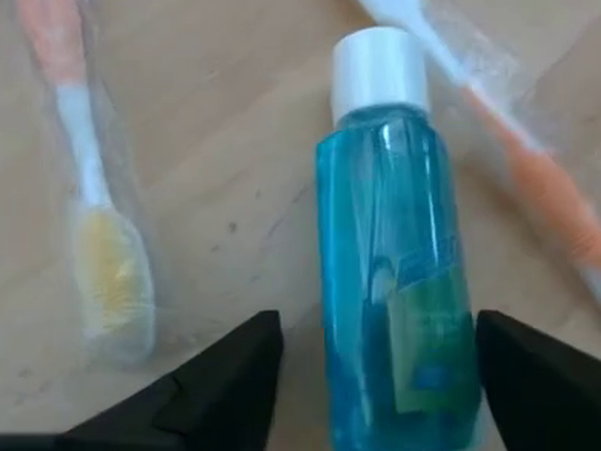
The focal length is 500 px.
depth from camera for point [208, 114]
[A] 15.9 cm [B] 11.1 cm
[B]
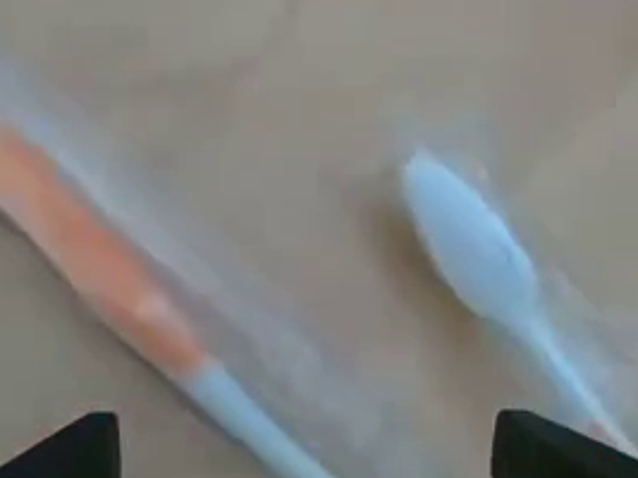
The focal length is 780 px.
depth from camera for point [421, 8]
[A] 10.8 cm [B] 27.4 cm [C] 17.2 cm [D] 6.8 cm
[C]
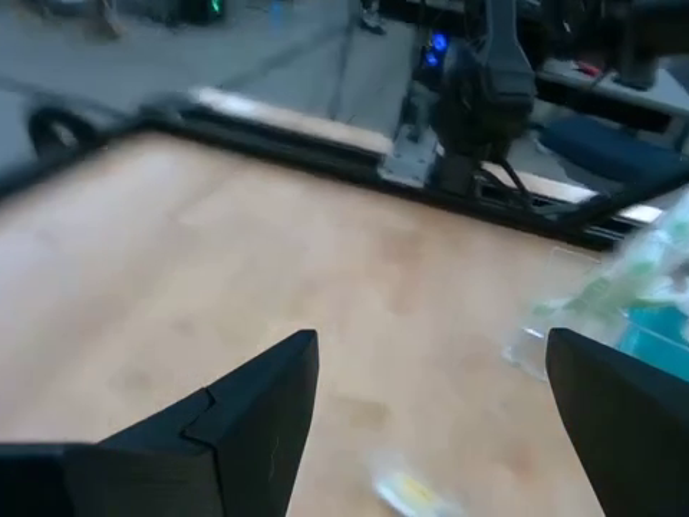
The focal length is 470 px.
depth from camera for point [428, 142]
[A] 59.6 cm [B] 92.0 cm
[A]
